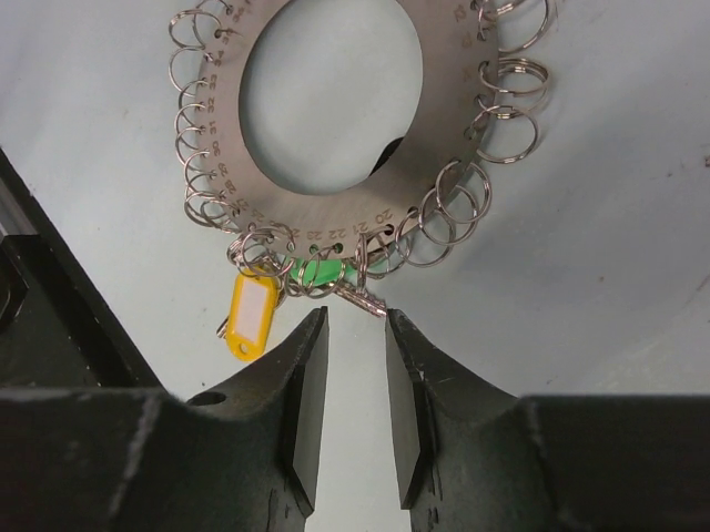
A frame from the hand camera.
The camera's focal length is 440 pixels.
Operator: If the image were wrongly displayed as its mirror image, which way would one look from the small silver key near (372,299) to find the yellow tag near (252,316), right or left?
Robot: Right.
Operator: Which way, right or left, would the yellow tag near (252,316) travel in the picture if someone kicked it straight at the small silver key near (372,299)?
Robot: Right.
